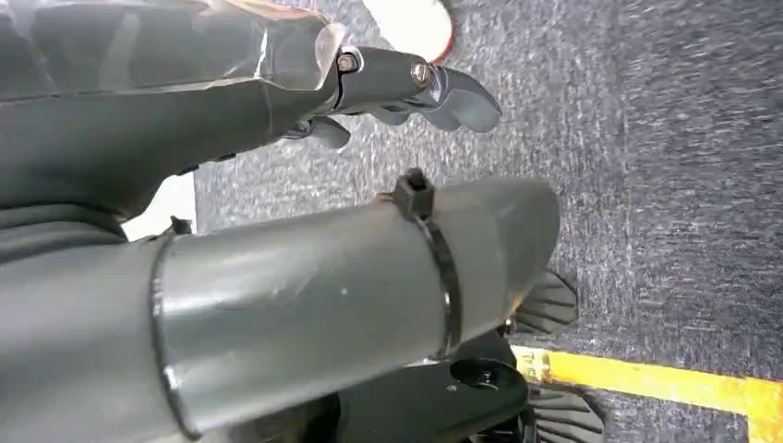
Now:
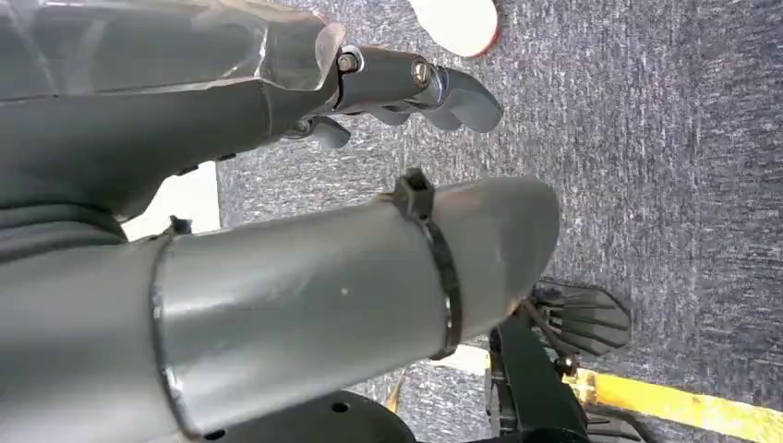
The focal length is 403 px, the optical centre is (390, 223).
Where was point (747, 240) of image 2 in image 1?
[671, 217]
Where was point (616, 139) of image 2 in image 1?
[558, 132]
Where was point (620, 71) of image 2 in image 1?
[559, 71]
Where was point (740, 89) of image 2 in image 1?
[657, 84]
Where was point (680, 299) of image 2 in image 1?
[619, 275]
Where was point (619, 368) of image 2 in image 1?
[569, 345]
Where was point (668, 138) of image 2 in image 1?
[602, 130]
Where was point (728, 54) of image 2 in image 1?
[645, 55]
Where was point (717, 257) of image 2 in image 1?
[648, 235]
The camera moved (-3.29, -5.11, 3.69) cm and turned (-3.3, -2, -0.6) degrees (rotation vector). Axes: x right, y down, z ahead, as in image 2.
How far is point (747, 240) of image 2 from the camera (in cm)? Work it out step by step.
In image 1: (671, 217)
Lens distortion: small
With the camera's turn undone = (671, 217) rotated by (3.3, 2, 0.6) degrees = (693, 196)
Shift in x = 693 - 747 = -54 px
Pixels from centre = 693 - 390 = 303 px
Depth = (focal length · move right - pixels from centre · move ahead) / shift = (403 · (-3.29) - 303 · 3.69) / (-54) = (-1325.87 - 1118.07) / (-54) = -2443.94 / (-54) = 45.3 cm
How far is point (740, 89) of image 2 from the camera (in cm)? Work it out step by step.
In image 1: (657, 84)
Lens distortion: small
With the camera's turn undone = (657, 84) rotated by (3.3, 2, 0.6) degrees = (686, 57)
Shift in x = 686 - 740 = -54 px
Pixels from centre = 686 - 390 = 296 px
Depth = (focal length · move right - pixels from centre · move ahead) / shift = (403 · (-3.29) - 296 · 3.69) / (-54) = (-1325.87 - 1092.24) / (-54) = -2418.11 / (-54) = 44.8 cm
